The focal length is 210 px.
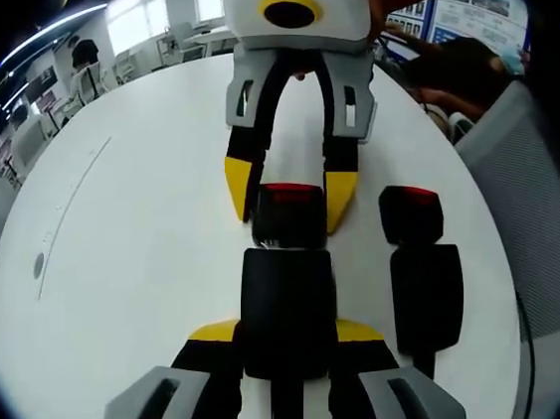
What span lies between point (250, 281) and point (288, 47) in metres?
0.144

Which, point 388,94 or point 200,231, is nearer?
point 200,231

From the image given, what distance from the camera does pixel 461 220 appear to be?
15.6cm

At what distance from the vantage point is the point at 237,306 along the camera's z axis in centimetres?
12.6

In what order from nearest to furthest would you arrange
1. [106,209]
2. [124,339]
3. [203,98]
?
1. [124,339]
2. [106,209]
3. [203,98]

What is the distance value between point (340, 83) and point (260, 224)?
0.106 metres

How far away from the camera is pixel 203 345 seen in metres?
0.072

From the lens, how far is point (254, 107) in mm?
128

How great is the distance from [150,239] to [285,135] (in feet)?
0.570

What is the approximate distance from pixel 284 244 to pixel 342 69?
4.74 inches

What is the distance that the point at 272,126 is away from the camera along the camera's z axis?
15.0 cm

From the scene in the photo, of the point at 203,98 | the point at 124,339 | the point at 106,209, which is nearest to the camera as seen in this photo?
the point at 124,339

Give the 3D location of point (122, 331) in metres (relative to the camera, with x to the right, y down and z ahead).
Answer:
(-0.125, 0.093, 0.109)

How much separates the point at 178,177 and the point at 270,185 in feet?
0.358

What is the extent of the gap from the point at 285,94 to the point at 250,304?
0.964ft

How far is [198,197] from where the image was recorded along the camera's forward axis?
17.9cm

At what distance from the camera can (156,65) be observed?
114.06 inches

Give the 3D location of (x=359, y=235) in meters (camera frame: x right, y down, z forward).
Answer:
(0.061, 0.020, 0.153)

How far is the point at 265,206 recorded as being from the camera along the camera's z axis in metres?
0.139

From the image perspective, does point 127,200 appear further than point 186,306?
Yes

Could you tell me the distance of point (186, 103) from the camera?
0.295 meters

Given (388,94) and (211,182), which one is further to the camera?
(388,94)

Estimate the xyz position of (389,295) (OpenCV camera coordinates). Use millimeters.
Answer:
(77, 60, 125)
